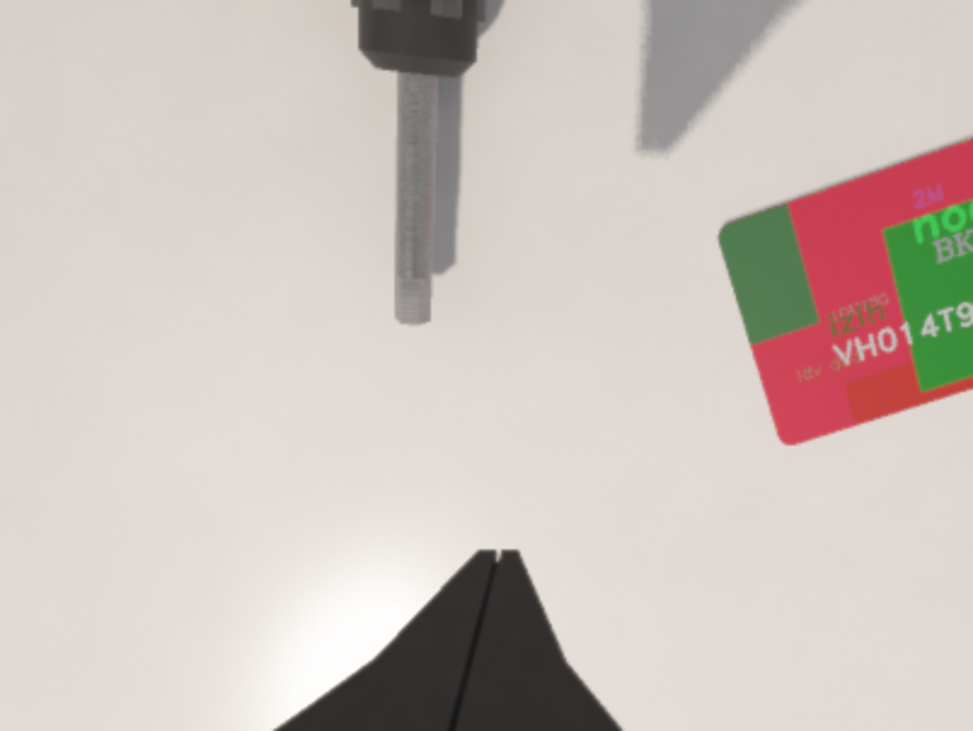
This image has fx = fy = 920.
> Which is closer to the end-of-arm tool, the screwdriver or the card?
The screwdriver.
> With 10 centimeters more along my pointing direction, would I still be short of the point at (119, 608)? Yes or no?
No.
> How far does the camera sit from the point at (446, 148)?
18.9 centimeters.
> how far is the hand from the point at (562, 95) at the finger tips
9.8 centimeters.
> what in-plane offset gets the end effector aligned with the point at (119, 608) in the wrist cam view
Left by 10.5 centimeters, down by 5.3 centimeters.
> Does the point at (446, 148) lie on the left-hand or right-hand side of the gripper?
Left.
